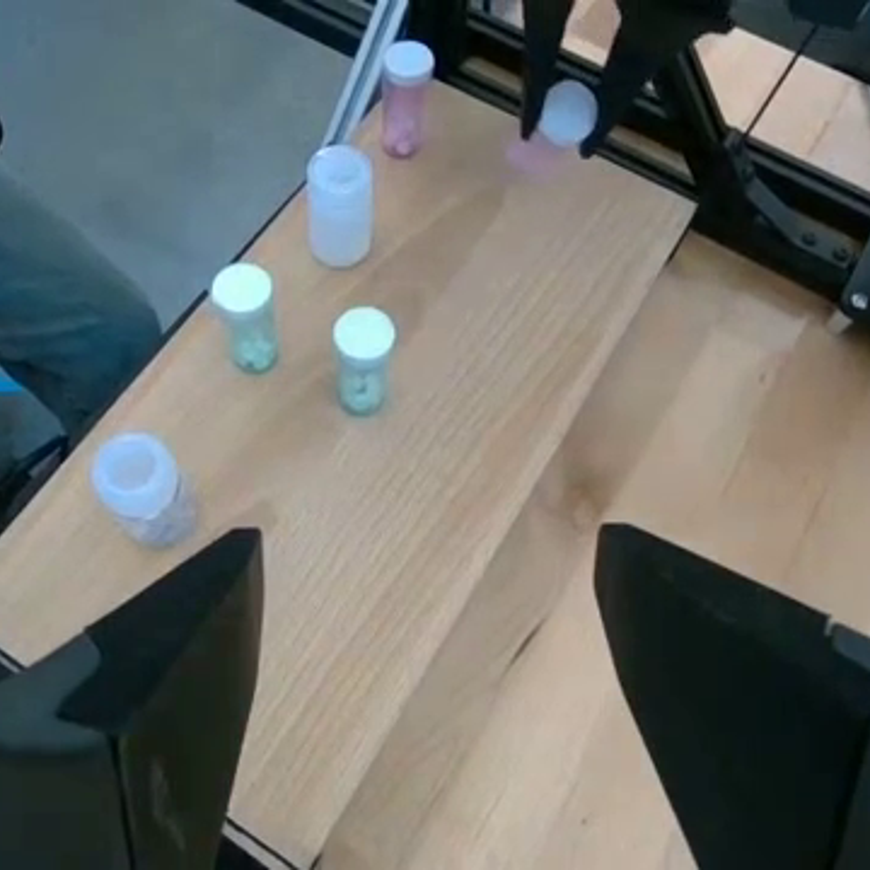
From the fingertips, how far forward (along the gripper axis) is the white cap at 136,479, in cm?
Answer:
It's 18.5 cm.
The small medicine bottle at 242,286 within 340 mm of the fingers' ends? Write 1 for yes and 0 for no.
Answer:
1
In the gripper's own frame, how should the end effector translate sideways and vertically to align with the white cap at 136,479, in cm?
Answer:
Shift 10.6 cm to the left and 7.0 cm down.
